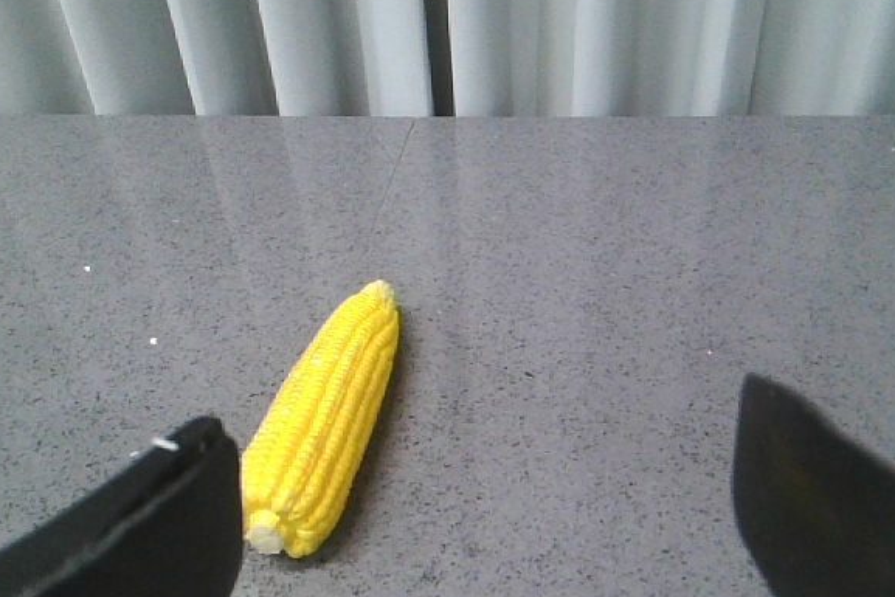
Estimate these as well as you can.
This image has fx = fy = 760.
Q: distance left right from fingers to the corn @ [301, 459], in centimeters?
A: Left by 8.0 centimeters
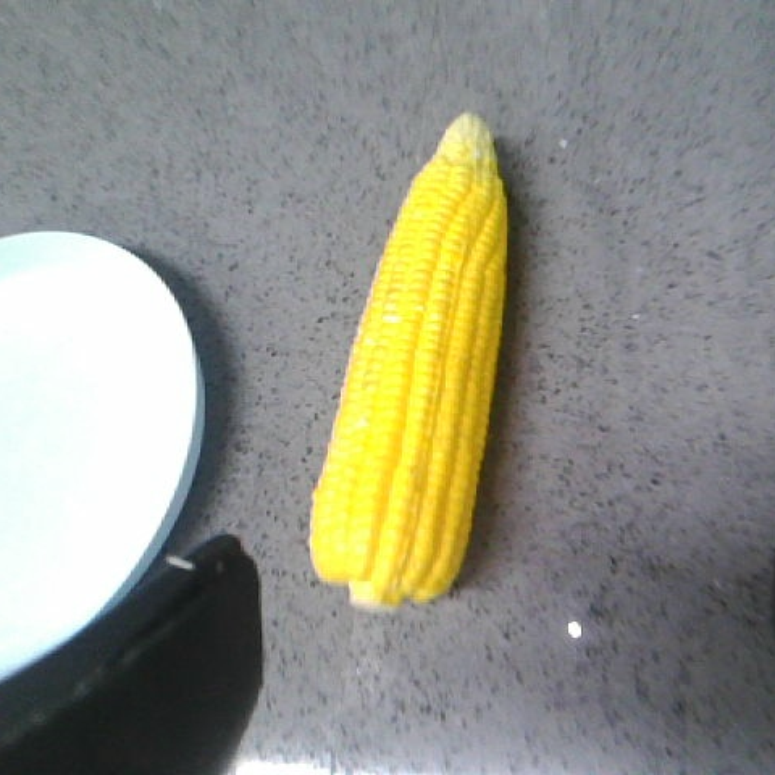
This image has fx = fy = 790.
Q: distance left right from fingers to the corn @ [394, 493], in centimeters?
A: Left by 3.8 centimeters
